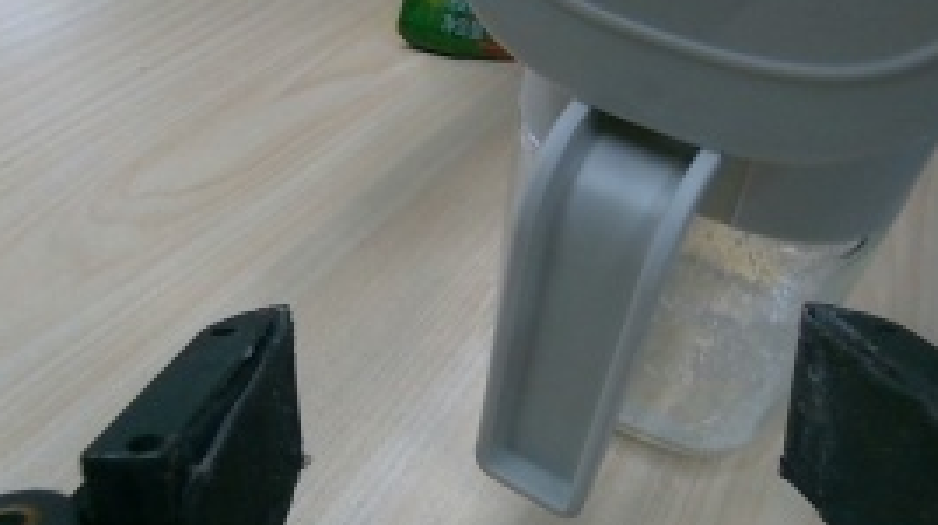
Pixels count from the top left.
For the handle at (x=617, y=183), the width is 0.8 inches.
